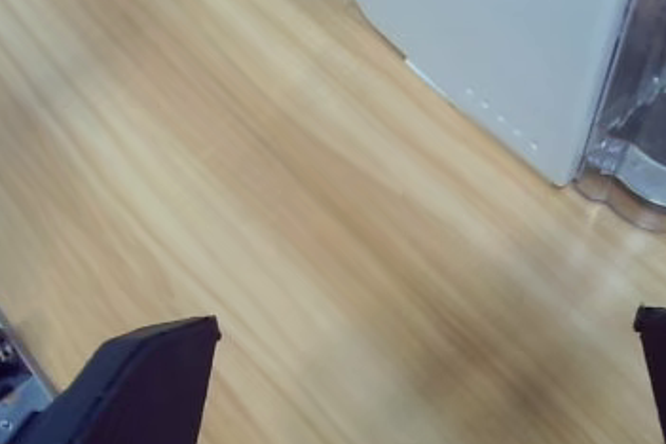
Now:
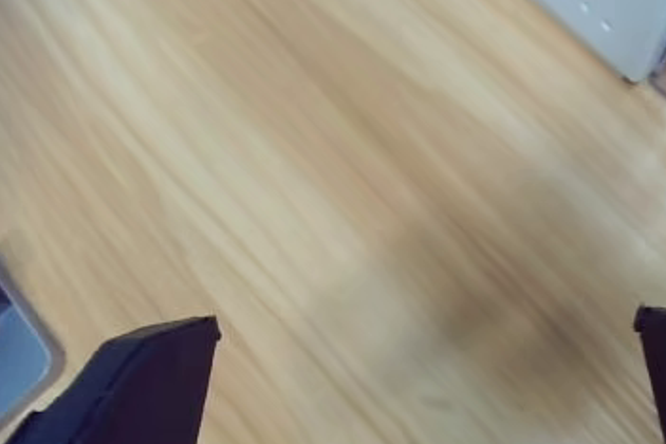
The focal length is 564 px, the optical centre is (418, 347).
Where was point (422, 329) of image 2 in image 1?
[396, 387]
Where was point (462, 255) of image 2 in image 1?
[428, 324]
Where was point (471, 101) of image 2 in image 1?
[432, 202]
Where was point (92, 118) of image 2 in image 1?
[110, 217]
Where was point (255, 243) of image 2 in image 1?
[252, 319]
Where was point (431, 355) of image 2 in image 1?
[405, 409]
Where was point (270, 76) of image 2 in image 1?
[266, 183]
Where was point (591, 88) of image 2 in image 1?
[527, 191]
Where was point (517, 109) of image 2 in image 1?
[469, 207]
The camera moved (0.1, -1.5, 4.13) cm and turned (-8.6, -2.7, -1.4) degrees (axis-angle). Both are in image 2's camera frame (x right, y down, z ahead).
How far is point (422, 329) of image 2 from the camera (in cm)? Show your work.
Match in image 1: (396, 387)
Lens distortion: small
With the camera's turn undone = (396, 387) rotated by (8.6, 2.7, 1.4) degrees = (423, 302)
Disparity in y = 302 - 329 = -27 px
Pixels from centre = 302 - 347 = -45 px
Depth = (focal length * move down - pixels from centre * move ahead) / disparity = (564 * (-1.5) - (-45) * 4.13) / (-27) = (-846 - (-185.85)) / (-27) = -660.15 / (-27) = 24.4 cm
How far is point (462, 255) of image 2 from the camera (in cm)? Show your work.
Match in image 1: (428, 324)
Lens distortion: small
With the camera's turn undone = (428, 324) rotated by (8.6, 2.7, 1.4) degrees = (457, 238)
Disparity in y = 238 - 255 = -17 px
Pixels from centre = 238 - 347 = -109 px
Depth = (focal length * move down - pixels from centre * move ahead) / disparity = (564 * (-1.5) - (-109) * 4.13) / (-17) = (-846 - (-450.17)) / (-17) = -395.83 / (-17) = 23.3 cm
